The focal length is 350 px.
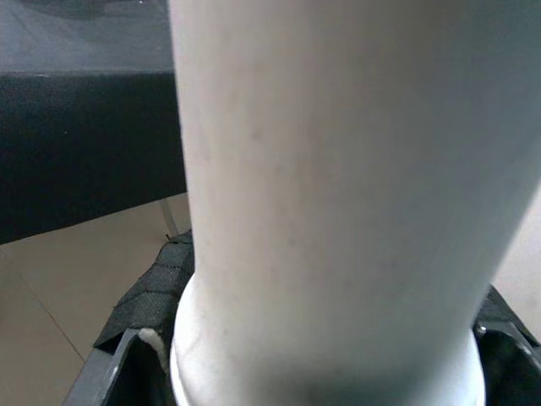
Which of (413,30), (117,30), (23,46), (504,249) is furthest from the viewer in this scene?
(117,30)

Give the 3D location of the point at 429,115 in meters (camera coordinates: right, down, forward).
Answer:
(0.018, -0.010, 0.039)

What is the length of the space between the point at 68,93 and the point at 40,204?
2.94 inches

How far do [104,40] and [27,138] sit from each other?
76 mm

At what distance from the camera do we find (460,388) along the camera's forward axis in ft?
0.199

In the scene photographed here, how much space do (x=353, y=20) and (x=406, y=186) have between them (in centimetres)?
2.0

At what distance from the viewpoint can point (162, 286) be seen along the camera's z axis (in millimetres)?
69

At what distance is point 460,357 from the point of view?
0.062 m

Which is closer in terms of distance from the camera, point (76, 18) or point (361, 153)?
point (361, 153)

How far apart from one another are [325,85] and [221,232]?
2.7cm

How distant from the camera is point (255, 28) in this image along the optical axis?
3.8 centimetres

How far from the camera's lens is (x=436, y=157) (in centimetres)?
4.2

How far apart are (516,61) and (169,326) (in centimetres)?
6.6

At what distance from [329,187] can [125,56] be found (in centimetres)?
21.3

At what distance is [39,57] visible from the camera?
0.186 meters

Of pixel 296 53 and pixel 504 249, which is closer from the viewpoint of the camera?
pixel 296 53

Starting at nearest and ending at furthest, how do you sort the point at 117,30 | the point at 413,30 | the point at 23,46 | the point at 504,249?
the point at 413,30
the point at 504,249
the point at 23,46
the point at 117,30

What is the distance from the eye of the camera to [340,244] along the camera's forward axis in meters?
0.047

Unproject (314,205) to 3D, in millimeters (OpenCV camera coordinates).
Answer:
(6, 0, 45)

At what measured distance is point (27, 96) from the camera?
18.3 cm

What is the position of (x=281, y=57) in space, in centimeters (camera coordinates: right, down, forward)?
(0.1, -1.7, 3.9)

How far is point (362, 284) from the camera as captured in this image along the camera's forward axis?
5.0 cm
